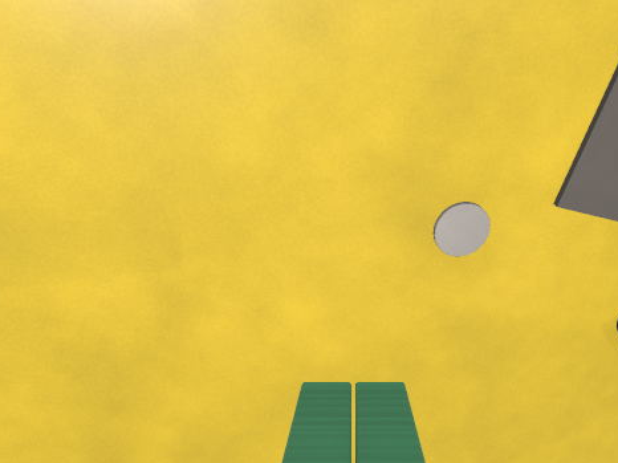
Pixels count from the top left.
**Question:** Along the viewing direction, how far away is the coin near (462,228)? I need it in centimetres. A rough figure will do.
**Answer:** Approximately 23 centimetres.

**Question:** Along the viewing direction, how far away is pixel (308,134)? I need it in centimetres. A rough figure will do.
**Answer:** Approximately 21 centimetres.

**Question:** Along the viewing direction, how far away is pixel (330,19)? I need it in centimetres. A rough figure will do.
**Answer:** Approximately 20 centimetres.

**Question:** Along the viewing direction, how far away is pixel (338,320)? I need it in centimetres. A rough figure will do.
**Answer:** Approximately 24 centimetres.

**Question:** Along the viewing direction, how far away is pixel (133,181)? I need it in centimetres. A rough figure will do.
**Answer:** Approximately 21 centimetres.

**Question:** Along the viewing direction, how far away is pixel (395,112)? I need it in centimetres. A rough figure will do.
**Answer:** Approximately 21 centimetres.

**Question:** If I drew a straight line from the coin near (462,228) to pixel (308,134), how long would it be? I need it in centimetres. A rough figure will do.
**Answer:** My estimate is 7 centimetres.

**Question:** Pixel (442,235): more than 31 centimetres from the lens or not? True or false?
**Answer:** false

